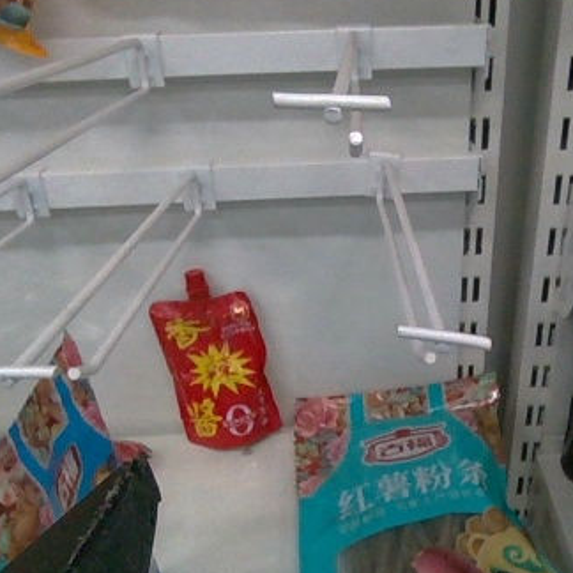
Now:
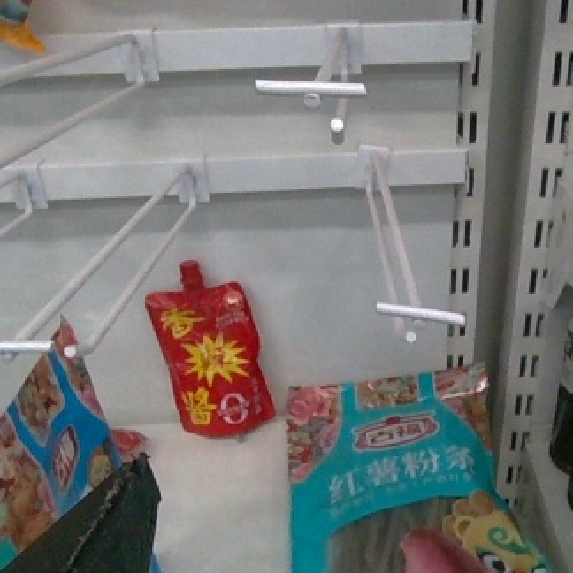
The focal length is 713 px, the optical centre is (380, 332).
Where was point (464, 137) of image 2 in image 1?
[476, 143]
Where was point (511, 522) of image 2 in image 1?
[527, 540]
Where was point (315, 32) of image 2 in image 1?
[325, 37]
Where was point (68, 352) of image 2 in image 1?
[71, 374]
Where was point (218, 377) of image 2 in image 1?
[223, 388]
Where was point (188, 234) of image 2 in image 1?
[193, 242]
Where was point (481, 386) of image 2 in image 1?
[493, 397]
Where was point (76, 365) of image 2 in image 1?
[80, 383]
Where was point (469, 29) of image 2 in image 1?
[483, 33]
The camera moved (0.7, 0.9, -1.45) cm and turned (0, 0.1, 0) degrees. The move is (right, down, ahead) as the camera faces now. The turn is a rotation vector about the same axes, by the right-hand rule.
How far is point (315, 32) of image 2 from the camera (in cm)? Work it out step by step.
Same point in image 1: (325, 37)
Lens distortion: small
Corrected for the turn = (325, 37) rotated by (0, -0.1, 0) degrees = (324, 37)
Parallax in x = 324 - 315 = 9 px, too small to triangulate
Depth: about 52.7 cm
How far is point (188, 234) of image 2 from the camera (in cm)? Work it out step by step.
Same point in image 1: (193, 242)
Lens distortion: small
Corrected for the turn = (193, 242) rotated by (0, -0.1, 0) degrees = (192, 242)
Parallax in y = 242 - 234 = 8 px, too small to triangulate
Depth: about 62.3 cm
